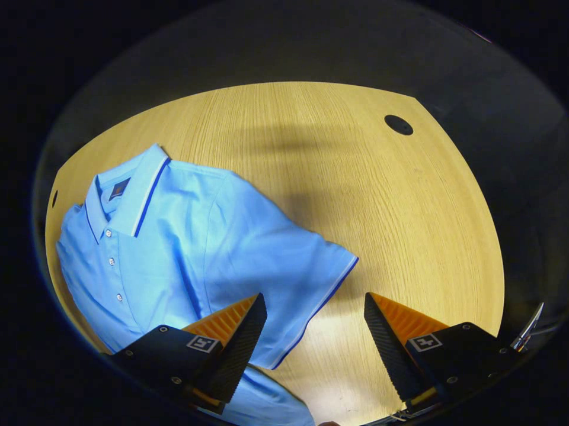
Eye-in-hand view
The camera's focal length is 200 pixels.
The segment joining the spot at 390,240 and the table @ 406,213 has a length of 4.3 centimeters.
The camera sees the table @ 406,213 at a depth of 17.5 centimeters.
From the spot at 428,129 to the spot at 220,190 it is 36.4 centimeters.
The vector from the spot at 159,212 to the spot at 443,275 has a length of 32.0 centimeters.
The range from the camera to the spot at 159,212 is 16.9 centimeters.
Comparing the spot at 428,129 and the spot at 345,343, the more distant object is the spot at 428,129.
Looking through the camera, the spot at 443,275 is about 14.5 centimeters away.
